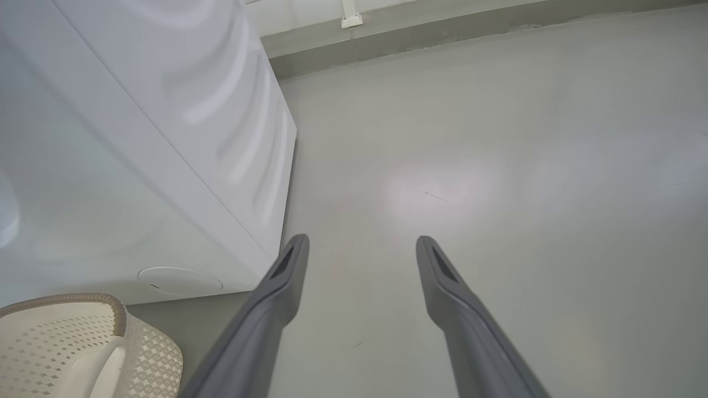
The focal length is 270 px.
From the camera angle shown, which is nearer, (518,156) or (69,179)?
(69,179)

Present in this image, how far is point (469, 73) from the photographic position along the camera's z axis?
25.99 inches

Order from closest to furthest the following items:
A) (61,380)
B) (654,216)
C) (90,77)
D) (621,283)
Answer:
(90,77), (621,283), (654,216), (61,380)

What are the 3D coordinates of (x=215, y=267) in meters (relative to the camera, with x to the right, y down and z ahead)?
(-0.177, 0.088, 0.345)

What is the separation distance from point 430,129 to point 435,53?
0.34 metres

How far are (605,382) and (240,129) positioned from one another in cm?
51.2

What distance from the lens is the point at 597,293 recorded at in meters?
0.31

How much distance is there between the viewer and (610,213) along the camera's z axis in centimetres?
36.4

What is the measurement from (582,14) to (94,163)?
3.632ft

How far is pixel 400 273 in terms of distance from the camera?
0.38m

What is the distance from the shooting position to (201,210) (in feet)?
0.91

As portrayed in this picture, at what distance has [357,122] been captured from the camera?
632 mm

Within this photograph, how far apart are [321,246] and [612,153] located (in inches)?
19.64

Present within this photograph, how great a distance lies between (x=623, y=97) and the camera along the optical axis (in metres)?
0.50

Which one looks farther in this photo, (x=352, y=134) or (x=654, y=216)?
(x=352, y=134)

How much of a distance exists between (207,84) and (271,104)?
19.1 centimetres

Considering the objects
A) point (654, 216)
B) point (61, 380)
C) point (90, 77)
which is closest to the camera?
point (90, 77)

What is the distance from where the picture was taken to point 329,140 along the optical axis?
0.61m

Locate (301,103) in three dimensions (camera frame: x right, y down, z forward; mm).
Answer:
(-142, -260, 737)

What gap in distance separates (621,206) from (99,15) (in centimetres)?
61.2

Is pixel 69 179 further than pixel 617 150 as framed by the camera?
No

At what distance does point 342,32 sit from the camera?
2.644 ft

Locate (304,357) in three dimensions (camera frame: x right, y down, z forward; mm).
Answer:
(-63, 207, 347)
